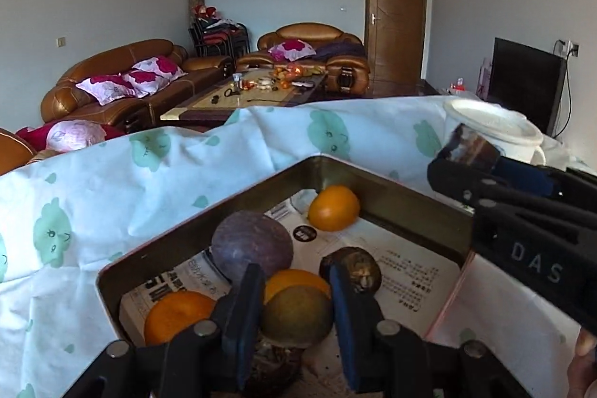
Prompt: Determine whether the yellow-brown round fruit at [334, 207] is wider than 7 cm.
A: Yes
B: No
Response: B

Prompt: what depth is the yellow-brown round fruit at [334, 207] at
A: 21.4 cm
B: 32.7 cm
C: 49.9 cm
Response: A

